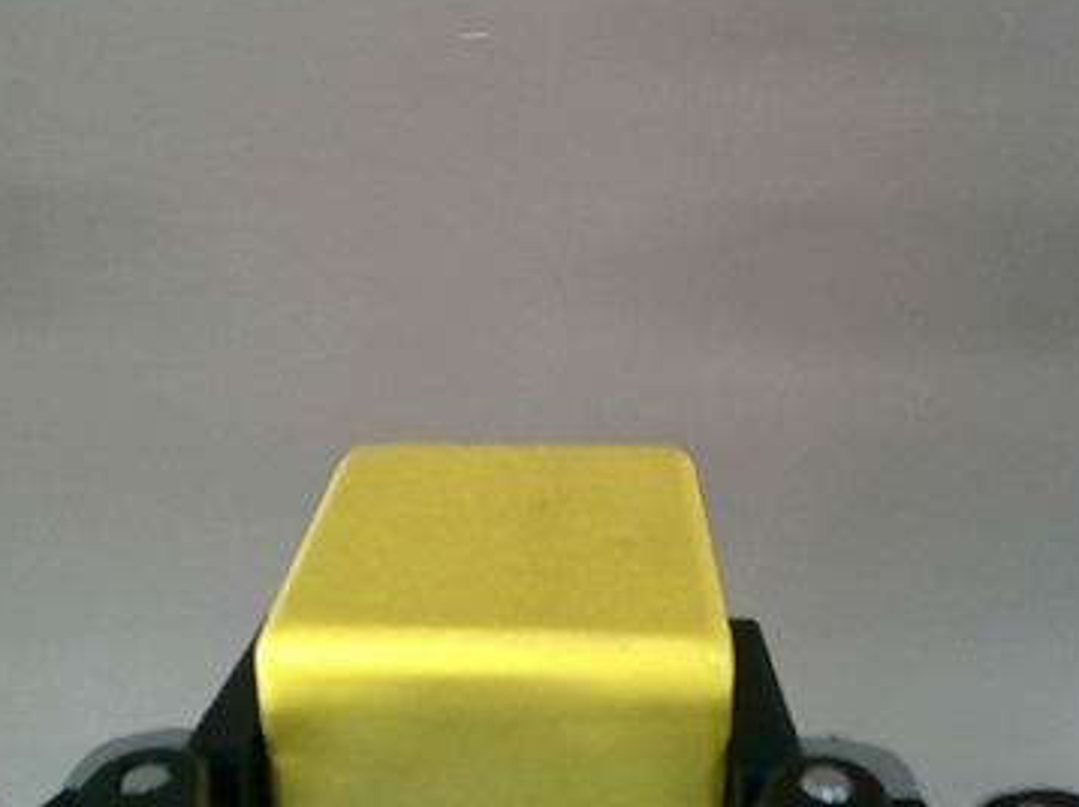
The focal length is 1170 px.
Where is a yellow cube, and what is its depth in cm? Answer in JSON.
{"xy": [492, 651], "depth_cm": 12.1}
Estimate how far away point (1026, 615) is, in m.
0.54
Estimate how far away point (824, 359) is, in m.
0.48
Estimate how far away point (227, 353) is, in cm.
47.4
